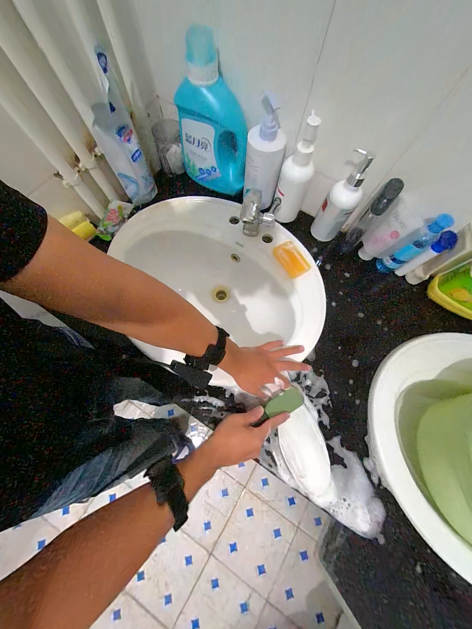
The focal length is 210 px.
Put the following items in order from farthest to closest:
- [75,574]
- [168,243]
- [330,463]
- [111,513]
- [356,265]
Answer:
[168,243] > [356,265] > [330,463] > [111,513] > [75,574]

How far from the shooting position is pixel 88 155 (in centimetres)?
47.8

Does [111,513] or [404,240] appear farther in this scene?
[404,240]

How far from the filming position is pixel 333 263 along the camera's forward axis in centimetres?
54.5

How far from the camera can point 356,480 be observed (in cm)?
40.3

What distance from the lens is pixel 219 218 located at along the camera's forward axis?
0.56 metres

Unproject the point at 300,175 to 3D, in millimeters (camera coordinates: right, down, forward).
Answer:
(143, -307, 462)

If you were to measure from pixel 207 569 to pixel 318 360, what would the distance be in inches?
46.86

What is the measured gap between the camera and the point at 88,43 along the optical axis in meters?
0.38

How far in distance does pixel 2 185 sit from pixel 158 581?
1.49 metres

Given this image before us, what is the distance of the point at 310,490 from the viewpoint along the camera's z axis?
15.33 inches

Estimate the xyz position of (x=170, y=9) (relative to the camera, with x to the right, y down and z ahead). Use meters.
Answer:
(-0.115, -0.533, 0.365)

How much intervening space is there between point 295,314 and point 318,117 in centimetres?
37.2

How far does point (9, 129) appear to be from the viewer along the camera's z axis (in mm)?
373

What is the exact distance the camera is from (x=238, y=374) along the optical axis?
1.327ft

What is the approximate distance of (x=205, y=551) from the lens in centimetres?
96.1

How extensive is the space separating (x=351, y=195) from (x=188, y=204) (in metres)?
0.39

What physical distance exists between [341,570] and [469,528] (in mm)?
813

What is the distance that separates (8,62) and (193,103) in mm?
299

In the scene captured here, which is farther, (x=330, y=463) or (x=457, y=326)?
(x=457, y=326)

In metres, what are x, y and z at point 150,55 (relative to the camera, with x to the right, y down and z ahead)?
(-0.207, -0.631, 0.509)

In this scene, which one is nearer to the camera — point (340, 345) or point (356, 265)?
point (340, 345)

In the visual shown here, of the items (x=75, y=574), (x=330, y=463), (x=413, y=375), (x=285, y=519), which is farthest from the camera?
(x=285, y=519)
